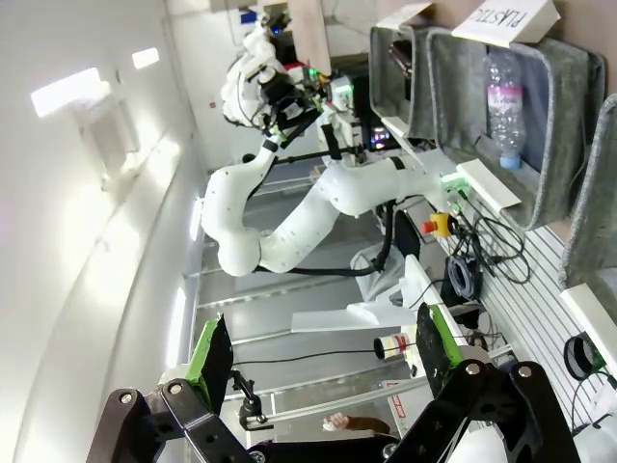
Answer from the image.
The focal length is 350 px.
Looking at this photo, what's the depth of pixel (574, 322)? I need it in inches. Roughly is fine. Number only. 22
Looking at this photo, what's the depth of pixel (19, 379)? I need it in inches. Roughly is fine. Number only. 45
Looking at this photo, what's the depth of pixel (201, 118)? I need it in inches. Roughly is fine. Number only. 213
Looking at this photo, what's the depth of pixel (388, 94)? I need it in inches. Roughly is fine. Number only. 33
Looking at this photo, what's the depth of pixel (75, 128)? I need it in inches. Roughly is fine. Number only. 82
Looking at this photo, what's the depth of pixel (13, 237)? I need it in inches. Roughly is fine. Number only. 53
